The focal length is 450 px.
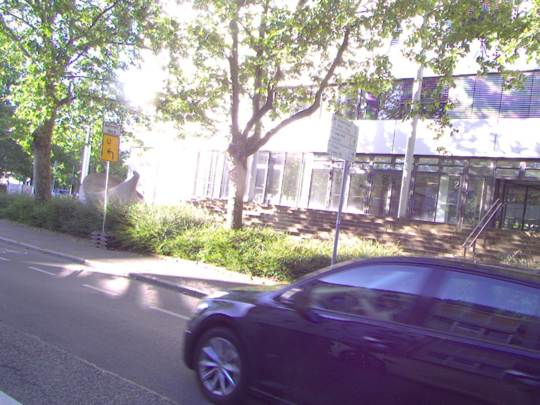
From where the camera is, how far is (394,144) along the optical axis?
2251 cm

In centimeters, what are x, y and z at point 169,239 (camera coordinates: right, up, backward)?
(-268, -99, -1283)

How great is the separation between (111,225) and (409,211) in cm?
1382

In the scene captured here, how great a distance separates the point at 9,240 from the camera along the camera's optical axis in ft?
45.8

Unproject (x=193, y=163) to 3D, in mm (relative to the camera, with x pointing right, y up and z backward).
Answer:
(-5074, 2519, -32018)

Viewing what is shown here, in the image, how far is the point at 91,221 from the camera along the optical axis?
14759 millimetres

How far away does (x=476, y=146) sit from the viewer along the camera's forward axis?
784 inches

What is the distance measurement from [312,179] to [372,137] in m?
4.38

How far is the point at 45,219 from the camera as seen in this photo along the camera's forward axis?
16.7m

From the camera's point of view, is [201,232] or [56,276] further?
[201,232]

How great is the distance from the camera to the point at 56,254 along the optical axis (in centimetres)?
1220

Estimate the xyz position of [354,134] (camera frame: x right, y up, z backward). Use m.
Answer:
(1.74, 1.33, -9.20)

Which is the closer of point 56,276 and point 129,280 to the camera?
point 56,276

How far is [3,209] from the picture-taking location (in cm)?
1867

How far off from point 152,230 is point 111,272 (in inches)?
102

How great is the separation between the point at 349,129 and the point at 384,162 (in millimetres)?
17198

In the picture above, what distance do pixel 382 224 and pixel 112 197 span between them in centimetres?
991

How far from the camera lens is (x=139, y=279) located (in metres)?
10.0

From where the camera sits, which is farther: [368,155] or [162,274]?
[368,155]

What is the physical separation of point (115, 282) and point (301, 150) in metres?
18.2

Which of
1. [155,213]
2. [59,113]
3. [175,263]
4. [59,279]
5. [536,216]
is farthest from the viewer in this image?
[536,216]

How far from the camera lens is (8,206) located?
1923 centimetres

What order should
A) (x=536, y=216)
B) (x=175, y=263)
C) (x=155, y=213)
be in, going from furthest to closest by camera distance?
(x=536, y=216) → (x=155, y=213) → (x=175, y=263)
